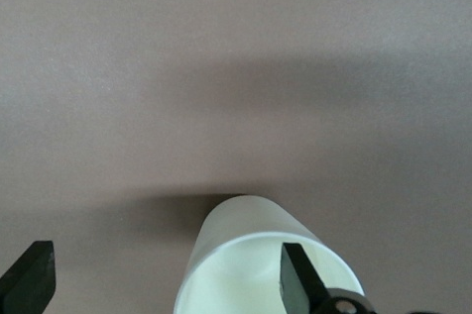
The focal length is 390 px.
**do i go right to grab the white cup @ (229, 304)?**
yes

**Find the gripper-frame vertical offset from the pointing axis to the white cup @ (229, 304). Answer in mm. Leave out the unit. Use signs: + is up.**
-42

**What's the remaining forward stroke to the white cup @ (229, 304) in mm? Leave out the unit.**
39

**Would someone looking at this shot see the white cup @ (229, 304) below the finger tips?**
yes

